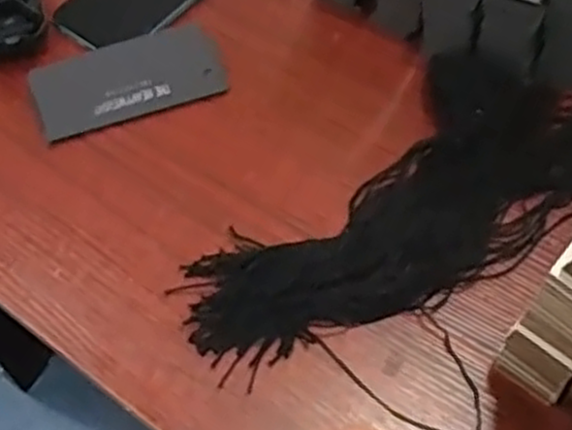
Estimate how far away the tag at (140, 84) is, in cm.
53.7
